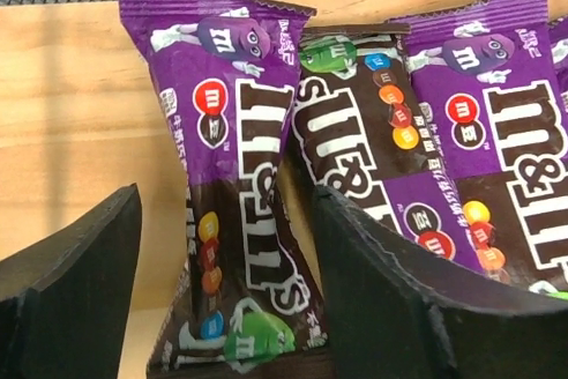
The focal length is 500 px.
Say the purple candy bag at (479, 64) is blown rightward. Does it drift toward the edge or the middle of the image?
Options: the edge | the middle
the edge
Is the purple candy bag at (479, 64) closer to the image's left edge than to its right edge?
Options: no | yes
no
